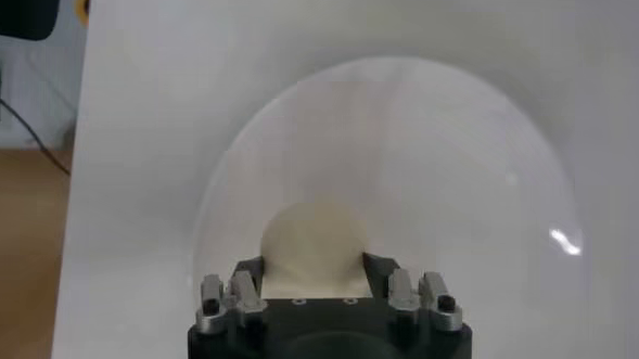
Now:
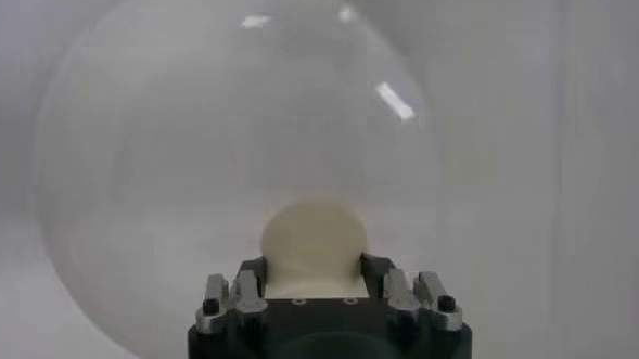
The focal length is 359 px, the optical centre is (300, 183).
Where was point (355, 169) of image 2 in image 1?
[489, 264]
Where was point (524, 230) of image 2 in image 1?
out of view
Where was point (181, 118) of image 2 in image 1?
[327, 196]
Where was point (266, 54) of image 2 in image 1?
[416, 141]
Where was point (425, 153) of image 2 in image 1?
[569, 257]
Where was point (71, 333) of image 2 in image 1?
out of view
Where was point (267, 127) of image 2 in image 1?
[406, 212]
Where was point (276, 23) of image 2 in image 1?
[430, 112]
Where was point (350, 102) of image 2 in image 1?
[494, 195]
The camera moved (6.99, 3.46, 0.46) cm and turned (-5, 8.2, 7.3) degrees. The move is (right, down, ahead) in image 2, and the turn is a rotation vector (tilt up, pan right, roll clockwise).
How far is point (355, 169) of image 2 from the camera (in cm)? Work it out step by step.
Same point in image 1: (489, 264)
Lens distortion: small
Corrected for the turn = (489, 264) rotated by (5, -8.2, -7.3) degrees = (432, 208)
Parallax in x = 432 - 355 = 77 px
Pixels from centre = 432 - 300 = 132 px
Depth = (focal length · move right - pixels from centre · move ahead) / parallax = (359 · 6.99 - 132 · 0.46) / 77 = (2509.41 - 60.72) / 77 = 2448.69 / 77 = 31.8 cm
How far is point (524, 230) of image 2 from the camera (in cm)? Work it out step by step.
Same point in image 1: out of view, so can't triangulate
Depth by eye ≈ 37.8 cm
